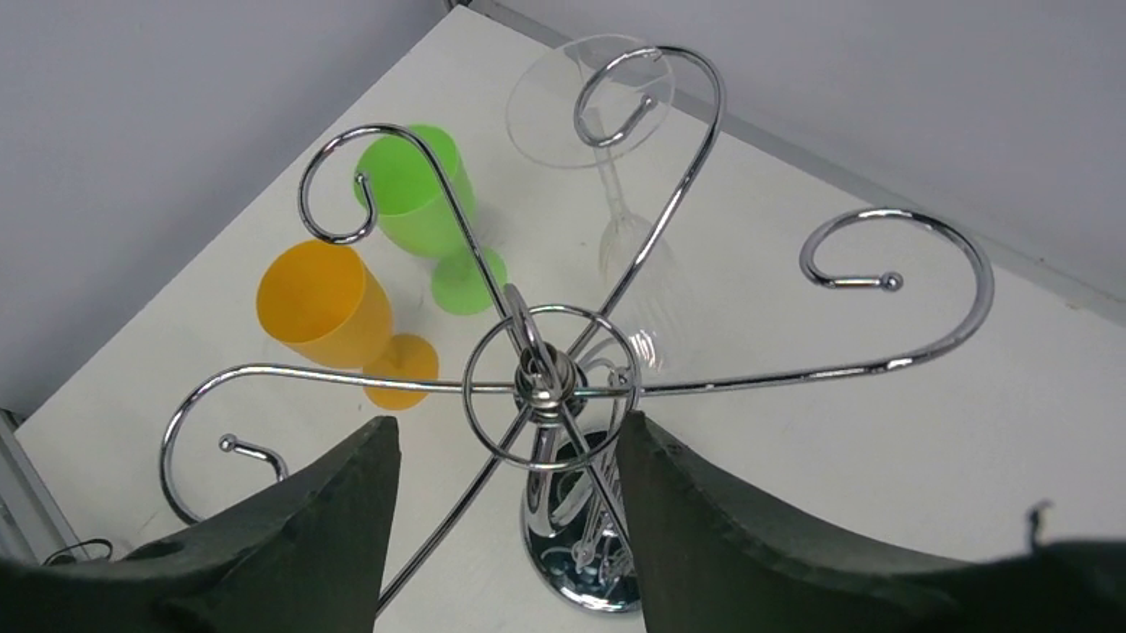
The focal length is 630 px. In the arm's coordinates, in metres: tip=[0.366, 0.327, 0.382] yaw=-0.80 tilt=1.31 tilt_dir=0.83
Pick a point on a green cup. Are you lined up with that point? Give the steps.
Green cup: at (417, 223)
Where the gripper would land, going straight down: (620, 569)
Offset right in the picture ≈ -0.121 m
Offset up in the picture ≈ 0.229 m
Picture right, in the arm's axes = (cos(yaw), sin(yaw)) = (cos(-0.80), sin(-0.80)) = (0.697, -0.717)
Picture up, in the arm's axes = (-sin(yaw), cos(yaw)) = (0.717, 0.697)
Move = offset right × picture right + offset up × picture up = -0.121 × (0.697, -0.717) + 0.229 × (0.717, 0.697) = (0.080, 0.246) m
New position = tip + move = (0.366, 0.327) + (0.080, 0.246) = (0.446, 0.573) m
Distance to move = √(0.080² + 0.246²) = 0.259 m
Lined up (within 0.02 m)? 0.259 ≥ 0.02, so no
